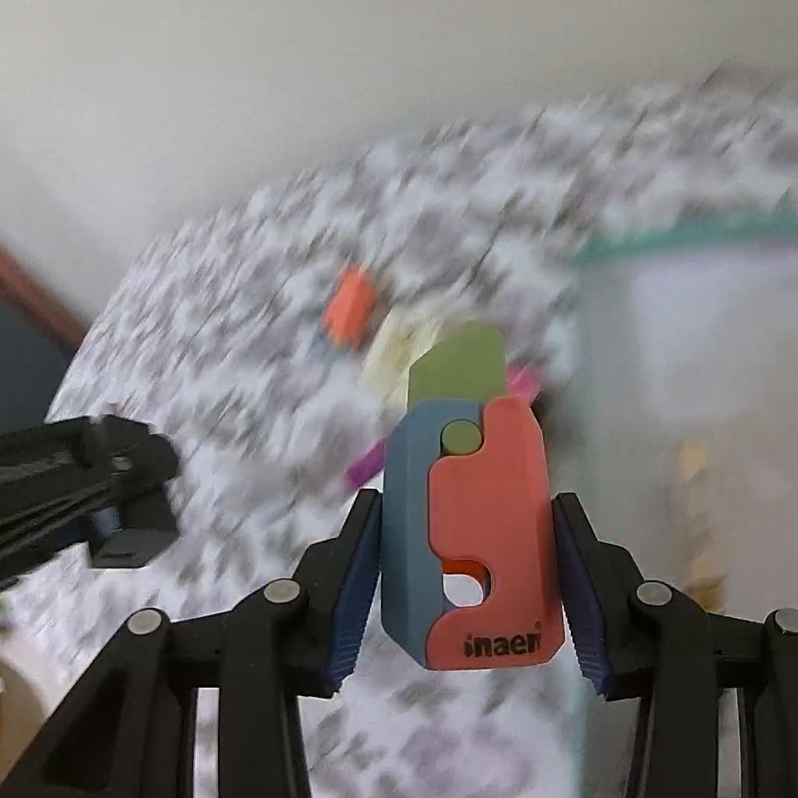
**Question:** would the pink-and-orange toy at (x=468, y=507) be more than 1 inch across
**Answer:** yes

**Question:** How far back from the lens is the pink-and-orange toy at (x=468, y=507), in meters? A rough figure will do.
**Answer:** 0.10 meters

